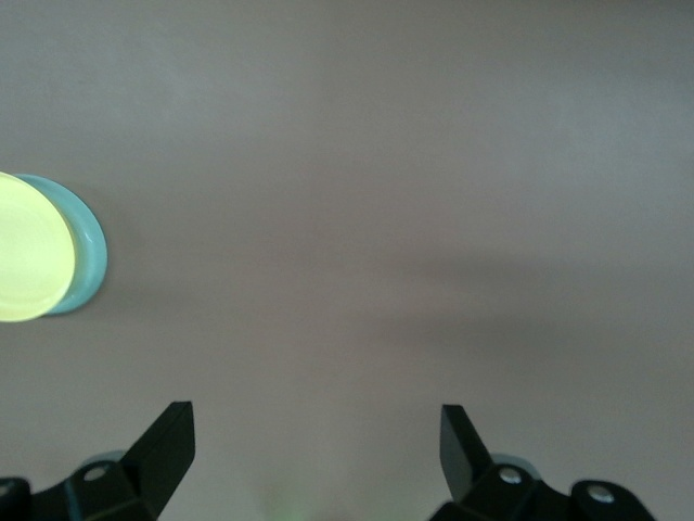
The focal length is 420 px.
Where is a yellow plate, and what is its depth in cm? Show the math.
Pixel: (37, 249)
Edge pixels: (37, 190), (37, 316)
Size in the image = 316 - 190 = 126 px
Real size ~ 15.4 cm
Depth = focal length * real size / size in the image = 420 * 15.4 / 126 = 51.3 cm
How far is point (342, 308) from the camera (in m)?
0.566
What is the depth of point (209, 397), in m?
0.596
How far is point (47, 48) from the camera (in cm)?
48.4
